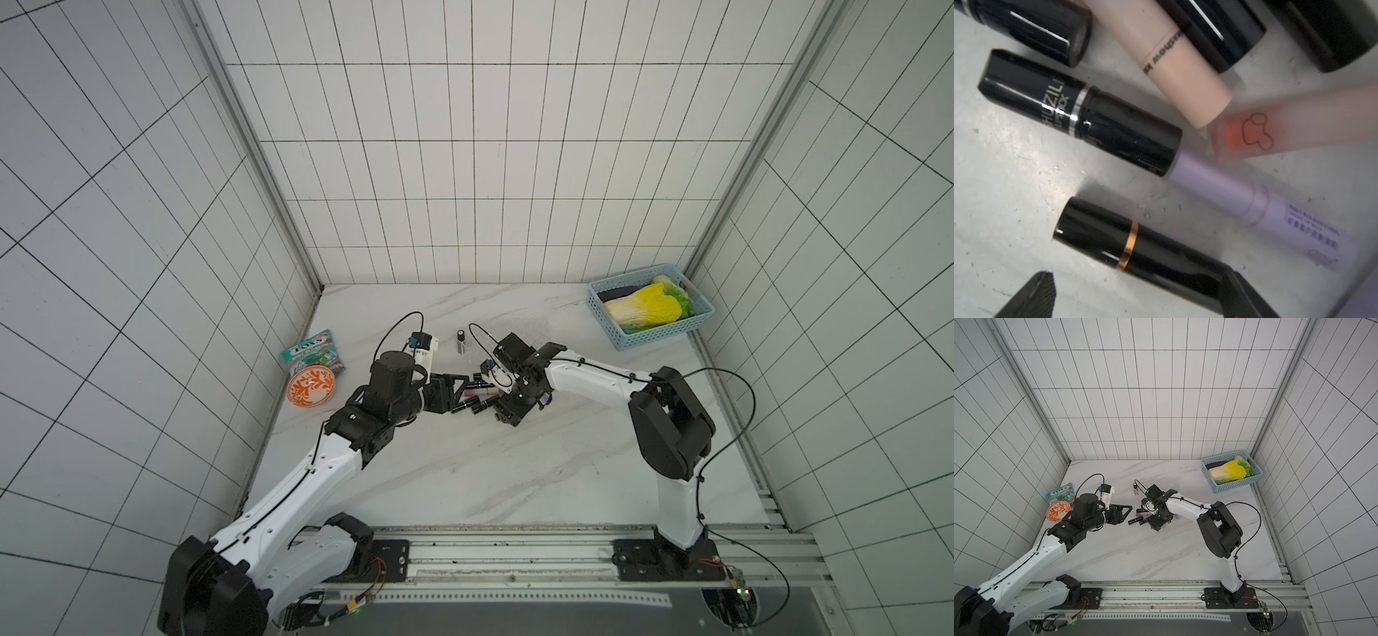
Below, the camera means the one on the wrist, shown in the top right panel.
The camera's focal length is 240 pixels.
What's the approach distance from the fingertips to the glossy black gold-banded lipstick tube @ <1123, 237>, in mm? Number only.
9
